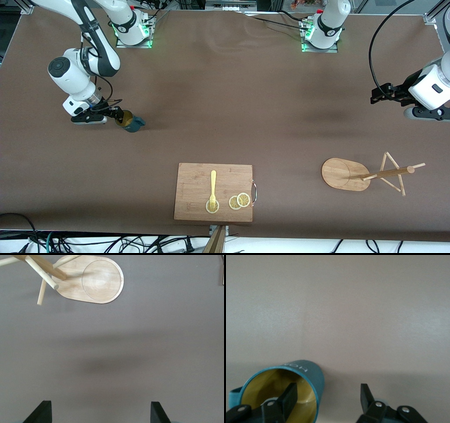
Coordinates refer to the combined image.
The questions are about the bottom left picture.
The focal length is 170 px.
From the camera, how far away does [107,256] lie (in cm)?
49.2

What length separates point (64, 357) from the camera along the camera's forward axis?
0.555 m

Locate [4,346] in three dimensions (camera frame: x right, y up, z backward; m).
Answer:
(-0.349, -0.025, -0.545)

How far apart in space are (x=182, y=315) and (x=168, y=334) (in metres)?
0.072

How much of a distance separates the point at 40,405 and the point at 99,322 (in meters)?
0.408

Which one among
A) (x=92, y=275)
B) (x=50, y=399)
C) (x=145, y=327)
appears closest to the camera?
(x=92, y=275)

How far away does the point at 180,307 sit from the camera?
20.66 inches

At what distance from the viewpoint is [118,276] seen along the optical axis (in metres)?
0.503

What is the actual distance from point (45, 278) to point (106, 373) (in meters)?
0.371

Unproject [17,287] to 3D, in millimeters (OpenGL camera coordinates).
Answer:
(-288, 154, -508)

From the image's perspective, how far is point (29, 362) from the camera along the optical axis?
558mm

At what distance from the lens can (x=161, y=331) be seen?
0.539m

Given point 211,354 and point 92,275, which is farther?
point 211,354

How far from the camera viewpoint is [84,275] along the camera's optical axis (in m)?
0.500

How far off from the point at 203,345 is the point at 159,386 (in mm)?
201

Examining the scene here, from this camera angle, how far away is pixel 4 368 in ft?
1.839

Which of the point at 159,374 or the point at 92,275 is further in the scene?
the point at 159,374
